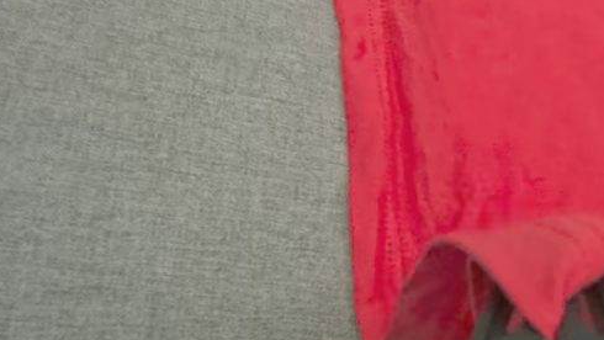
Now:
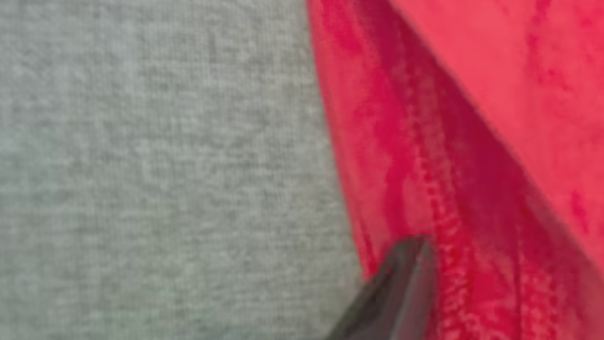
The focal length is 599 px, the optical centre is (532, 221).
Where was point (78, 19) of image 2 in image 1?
[236, 174]
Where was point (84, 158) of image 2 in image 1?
[227, 237]
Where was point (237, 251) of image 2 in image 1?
[291, 292]
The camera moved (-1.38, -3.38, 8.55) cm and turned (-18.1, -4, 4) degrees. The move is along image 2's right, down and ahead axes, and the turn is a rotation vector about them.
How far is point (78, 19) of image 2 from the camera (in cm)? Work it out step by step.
Match in image 1: (236, 174)
Lens distortion: too large to triangulate
Depth by eye ~ 8.1 cm
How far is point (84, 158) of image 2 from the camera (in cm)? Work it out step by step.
Match in image 1: (227, 237)
Lens distortion: too large to triangulate
Depth by eye ~ 8.0 cm
